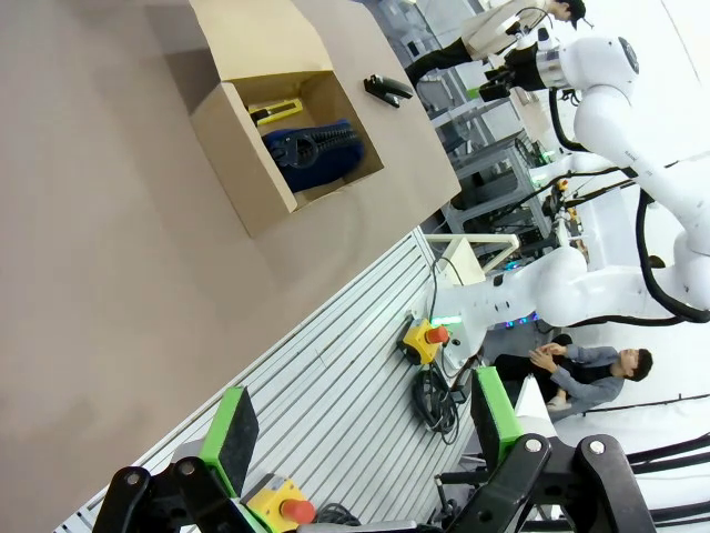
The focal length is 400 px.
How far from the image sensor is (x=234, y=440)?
11.1 cm

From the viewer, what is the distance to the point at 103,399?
1.053 ft

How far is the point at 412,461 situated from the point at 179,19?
38.01 inches

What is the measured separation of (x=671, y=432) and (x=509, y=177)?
209.5cm

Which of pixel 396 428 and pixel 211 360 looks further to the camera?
pixel 396 428

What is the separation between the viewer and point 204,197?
0.466 metres

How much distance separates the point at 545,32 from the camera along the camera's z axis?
0.587m

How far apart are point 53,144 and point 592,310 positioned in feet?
3.029

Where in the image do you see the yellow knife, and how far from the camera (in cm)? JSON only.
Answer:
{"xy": [277, 111], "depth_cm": 59.1}

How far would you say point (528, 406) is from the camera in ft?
3.711

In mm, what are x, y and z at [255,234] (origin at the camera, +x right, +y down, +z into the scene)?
(-130, -49, 505)

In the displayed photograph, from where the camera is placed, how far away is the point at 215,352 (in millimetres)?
430

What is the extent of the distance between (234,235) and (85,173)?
0.658ft

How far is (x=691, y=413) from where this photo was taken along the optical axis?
6.222ft

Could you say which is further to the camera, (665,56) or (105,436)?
(665,56)

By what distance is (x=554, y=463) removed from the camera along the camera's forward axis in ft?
0.291

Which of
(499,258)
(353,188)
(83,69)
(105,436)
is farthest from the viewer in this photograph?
(499,258)

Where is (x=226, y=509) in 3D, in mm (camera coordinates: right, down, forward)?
(-30, 55, 79)
